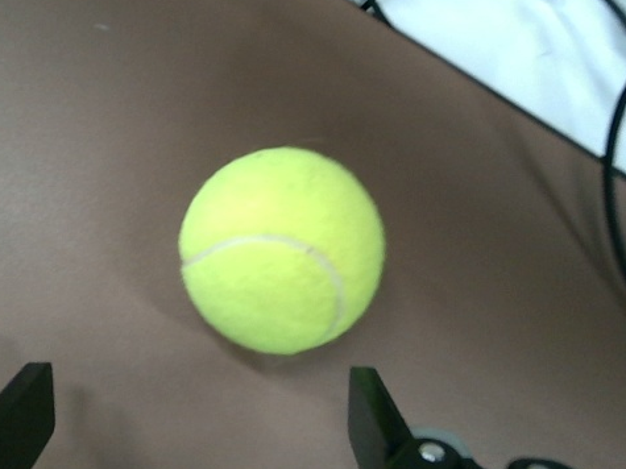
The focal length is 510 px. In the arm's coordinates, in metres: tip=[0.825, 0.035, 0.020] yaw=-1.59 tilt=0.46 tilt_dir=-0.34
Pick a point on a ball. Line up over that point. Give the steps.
Ball: at (282, 250)
Spot straight below the gripper: (201, 377)
Offset right in the picture ≈ 0.017 m
Offset up in the picture ≈ 0.034 m
Picture right, in the arm's axes = (cos(yaw), sin(yaw)) = (cos(-1.59), sin(-1.59)) = (-0.019, -1.000)
Picture up, in the arm's axes = (-sin(yaw), cos(yaw)) = (1.000, -0.019)
Move = offset right × picture right + offset up × picture up = 0.017 × (-0.019, -1.000) + 0.034 × (1.000, -0.019) = (0.034, -0.018) m
New position = tip + move = (0.825, 0.035) + (0.034, -0.018) = (0.859, 0.017) m
Distance to move = √(0.034² + (-0.018)²) = 0.038 m
Lined up to begin with (within 0.02 m)? 0.038 ≥ 0.02, so no
